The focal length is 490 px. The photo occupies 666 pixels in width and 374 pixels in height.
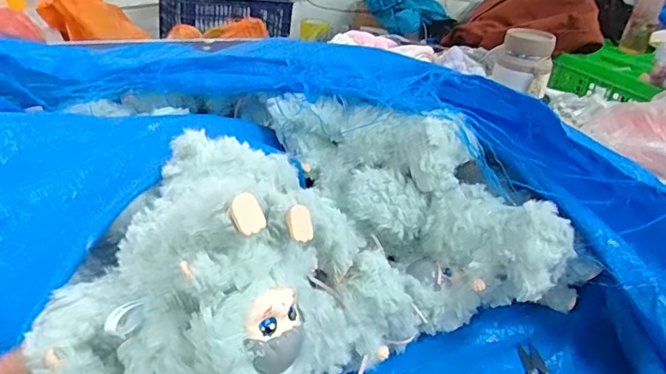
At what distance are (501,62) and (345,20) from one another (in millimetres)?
1754

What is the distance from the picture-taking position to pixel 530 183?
1.701 ft

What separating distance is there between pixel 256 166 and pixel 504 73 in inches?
23.25

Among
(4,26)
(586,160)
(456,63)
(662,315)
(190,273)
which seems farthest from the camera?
(456,63)

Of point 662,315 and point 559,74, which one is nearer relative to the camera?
point 662,315

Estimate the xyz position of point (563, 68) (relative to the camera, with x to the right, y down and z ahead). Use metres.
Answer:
(0.549, -0.282, 1.140)

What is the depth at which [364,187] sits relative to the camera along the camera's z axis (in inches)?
19.43

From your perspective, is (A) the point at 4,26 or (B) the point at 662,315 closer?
(B) the point at 662,315

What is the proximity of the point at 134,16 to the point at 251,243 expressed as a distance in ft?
6.832

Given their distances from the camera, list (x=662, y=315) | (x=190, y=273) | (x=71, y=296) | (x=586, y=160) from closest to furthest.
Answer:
(x=190, y=273) → (x=71, y=296) → (x=662, y=315) → (x=586, y=160)

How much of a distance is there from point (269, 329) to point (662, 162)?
72.9cm

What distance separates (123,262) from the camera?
0.361 metres

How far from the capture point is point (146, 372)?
331 mm

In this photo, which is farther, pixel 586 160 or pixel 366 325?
pixel 586 160

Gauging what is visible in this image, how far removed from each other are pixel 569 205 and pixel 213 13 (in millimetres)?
1650

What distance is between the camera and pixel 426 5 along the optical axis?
2408 millimetres

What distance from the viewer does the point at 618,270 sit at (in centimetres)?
44.8

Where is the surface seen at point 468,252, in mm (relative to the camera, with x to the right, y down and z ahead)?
(131, 64, 465)

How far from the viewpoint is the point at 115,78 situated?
2.036 ft

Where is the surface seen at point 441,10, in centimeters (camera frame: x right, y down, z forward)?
(54.5, -88.5, 243.2)

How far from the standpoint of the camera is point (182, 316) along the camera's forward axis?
1.088ft

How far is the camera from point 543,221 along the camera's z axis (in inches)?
16.79

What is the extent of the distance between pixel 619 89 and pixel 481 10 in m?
0.493
